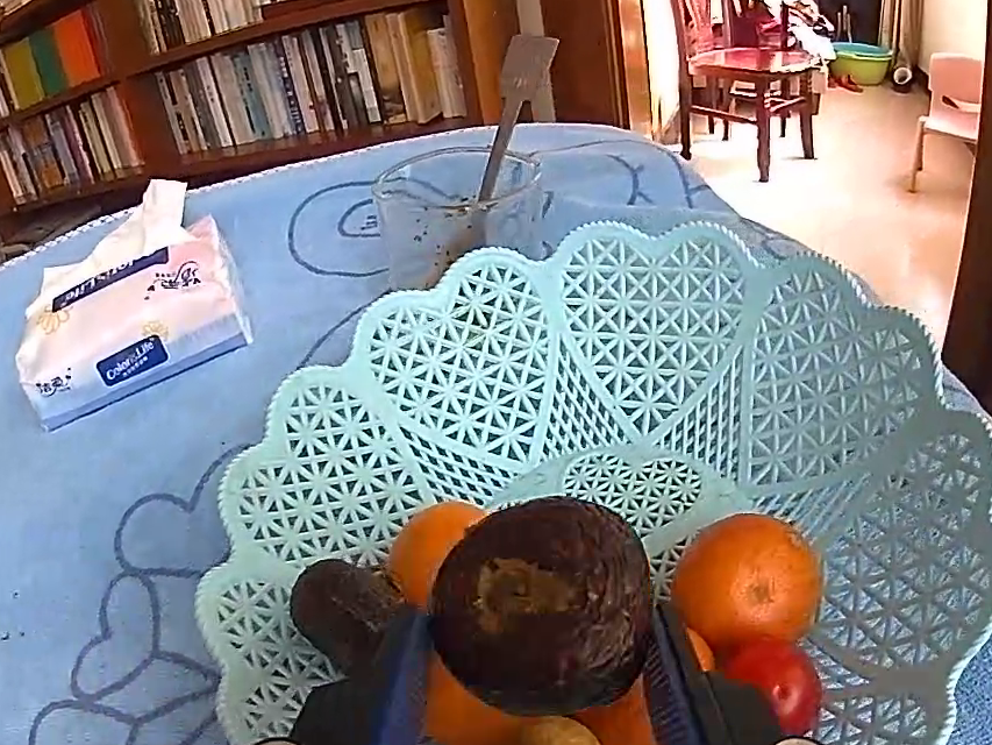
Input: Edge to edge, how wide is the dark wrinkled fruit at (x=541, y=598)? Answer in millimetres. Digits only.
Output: 36
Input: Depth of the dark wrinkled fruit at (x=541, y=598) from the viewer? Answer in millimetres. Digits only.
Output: 111
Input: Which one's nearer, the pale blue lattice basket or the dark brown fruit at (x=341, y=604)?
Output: dark brown fruit
